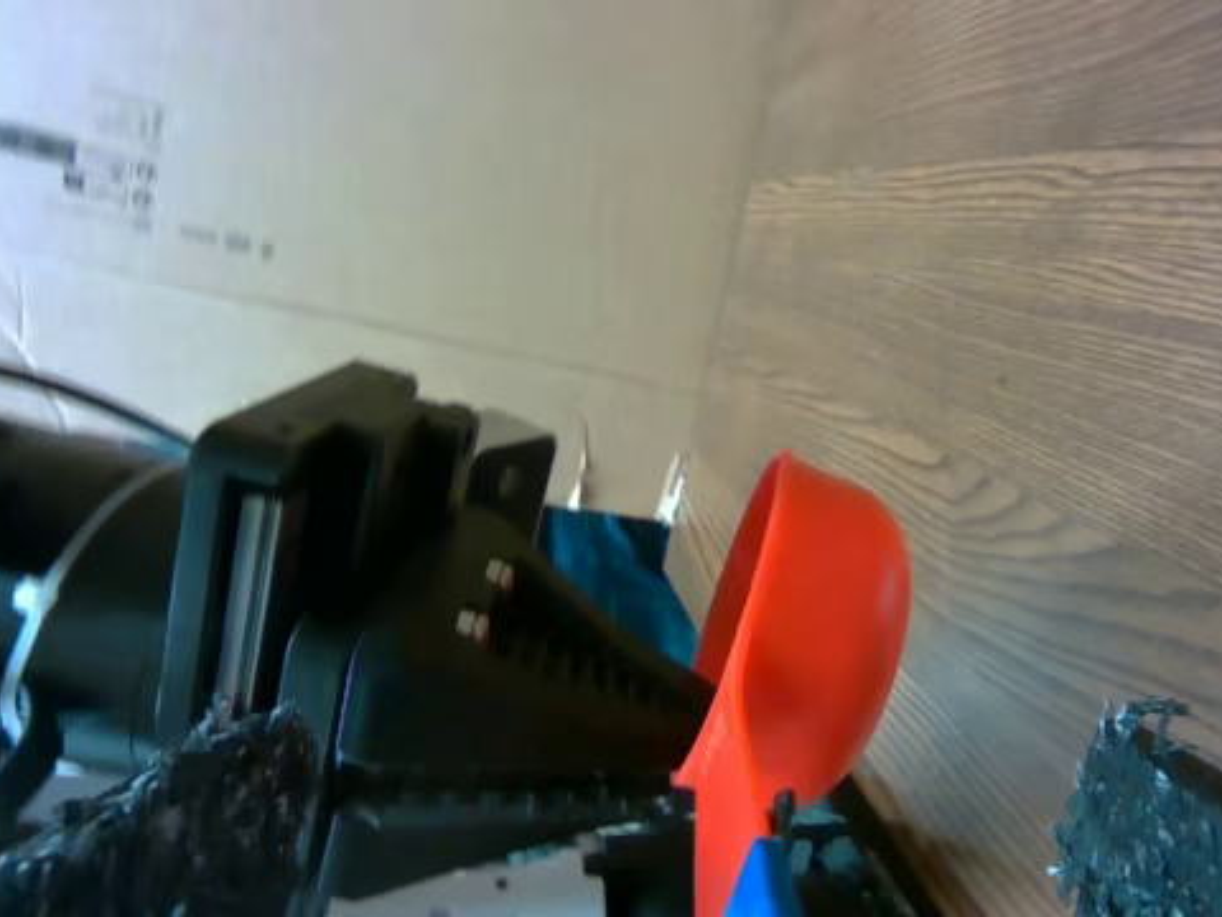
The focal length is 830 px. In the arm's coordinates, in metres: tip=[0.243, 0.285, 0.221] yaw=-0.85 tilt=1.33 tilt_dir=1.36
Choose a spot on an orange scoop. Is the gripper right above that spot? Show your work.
Orange scoop: pixel (808, 607)
Going straight down, the gripper lands: right of the picture
Gap right in the picture ≈ -0.019 m
Gap up in the picture ≈ 0.026 m
Picture right, in the arm's axes = (cos(yaw), sin(yaw)) = (cos(-0.85), sin(-0.85)) = (0.660, -0.751)
Picture up, in the arm's axes = (-sin(yaw), cos(yaw)) = (0.751, 0.660)
Move = gap right · picture right + gap up · picture up = -0.019 · (0.660, -0.751) + 0.026 · (0.751, 0.660) = (0.007, 0.031) m
Goal = tip + move = (0.243, 0.285) + (0.007, 0.031) = (0.250, 0.316) m
Distance to move = √(0.007² + 0.031²) = 0.032 m
Lined up (within 0.02 m)? 0.032 ≥ 0.02, so no
